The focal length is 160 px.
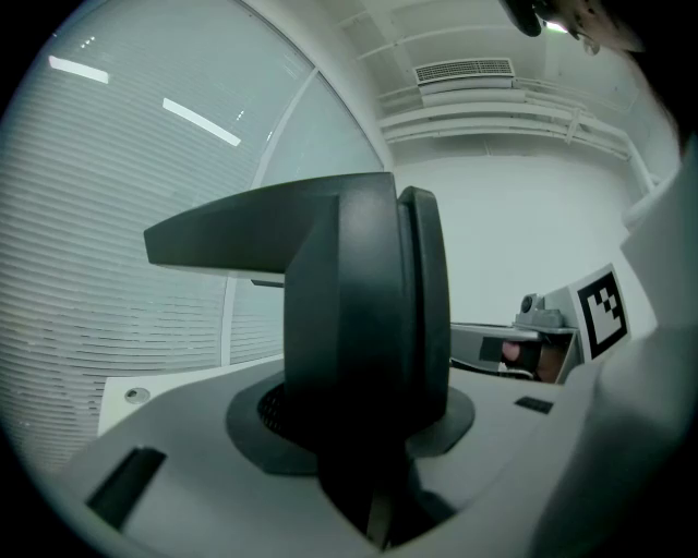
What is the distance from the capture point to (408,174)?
5.387 ft

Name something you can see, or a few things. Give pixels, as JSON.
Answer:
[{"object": "dark upright block", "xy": [360, 317]}]

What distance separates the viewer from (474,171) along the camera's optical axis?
49.64 inches

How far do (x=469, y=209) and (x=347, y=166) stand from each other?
3.891 ft

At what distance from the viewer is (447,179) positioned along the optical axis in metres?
1.413

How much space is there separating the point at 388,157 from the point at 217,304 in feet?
6.587

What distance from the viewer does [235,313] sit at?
0.484 metres

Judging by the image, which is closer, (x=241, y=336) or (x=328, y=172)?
(x=241, y=336)

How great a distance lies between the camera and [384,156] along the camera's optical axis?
1448mm

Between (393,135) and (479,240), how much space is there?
138.2 cm

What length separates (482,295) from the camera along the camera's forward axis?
1150 mm

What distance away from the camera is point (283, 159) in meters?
0.574

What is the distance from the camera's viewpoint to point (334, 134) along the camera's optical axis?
0.812 meters

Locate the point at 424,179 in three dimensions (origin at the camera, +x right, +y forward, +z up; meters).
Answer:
(0.820, 1.539, 1.066)

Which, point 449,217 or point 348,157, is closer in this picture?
point 348,157

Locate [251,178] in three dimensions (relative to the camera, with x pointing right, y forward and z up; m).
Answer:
(-0.347, 0.481, 0.352)

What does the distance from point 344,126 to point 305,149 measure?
484 mm

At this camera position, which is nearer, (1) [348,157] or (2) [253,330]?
(2) [253,330]
